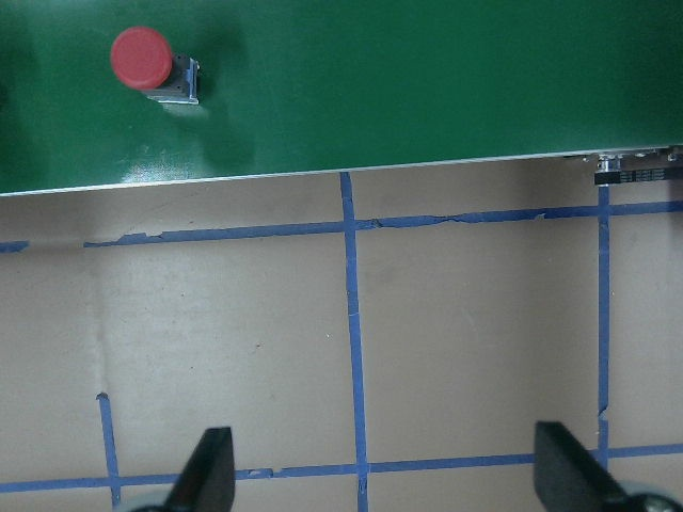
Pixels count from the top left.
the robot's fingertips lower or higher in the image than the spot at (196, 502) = higher
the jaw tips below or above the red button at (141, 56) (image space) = below
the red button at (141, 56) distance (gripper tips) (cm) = 28
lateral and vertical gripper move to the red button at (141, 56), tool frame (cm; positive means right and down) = (-14, -17)
